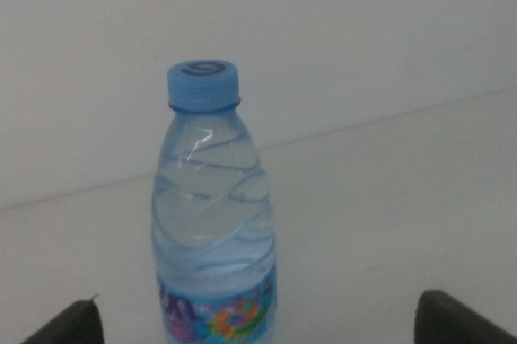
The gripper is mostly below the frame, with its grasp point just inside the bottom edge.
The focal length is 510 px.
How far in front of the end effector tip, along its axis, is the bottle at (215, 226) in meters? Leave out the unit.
0.114

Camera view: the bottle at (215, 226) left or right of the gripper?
left

